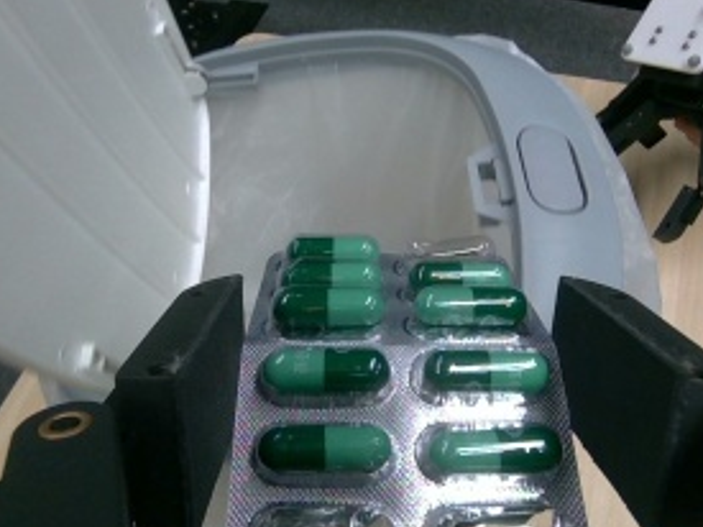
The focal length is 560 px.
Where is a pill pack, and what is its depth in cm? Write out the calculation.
Pixel: (405, 479)
Endpoints: (239, 409), (566, 409)
Span in pixels = 566 - 239 = 327 px
Real span: about 5.0 cm
Depth = focal length * real span / span in pixels = 560 * 5.0 / 327 = 8.6 cm
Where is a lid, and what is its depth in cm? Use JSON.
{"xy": [8, 144], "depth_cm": 14.0}
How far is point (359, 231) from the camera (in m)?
0.303
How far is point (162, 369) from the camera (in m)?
0.070
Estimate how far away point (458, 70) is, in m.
0.238
